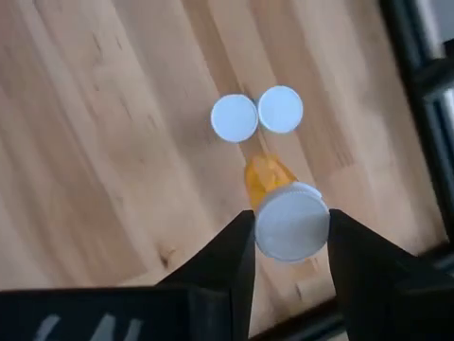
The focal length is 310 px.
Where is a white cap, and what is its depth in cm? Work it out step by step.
Location: (293, 217)
Opposite edges: (288, 262), (296, 181)
Apparent span = sqrt((296 - 288)^2 + (262 - 181)^2) = 81 px
Physical span: about 2.7 cm
Distance = focal length * physical span / apparent span = 310 * 2.7 / 81 = 10.3 cm
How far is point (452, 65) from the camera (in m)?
0.220
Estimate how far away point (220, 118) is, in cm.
16.9
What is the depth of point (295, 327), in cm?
25.2
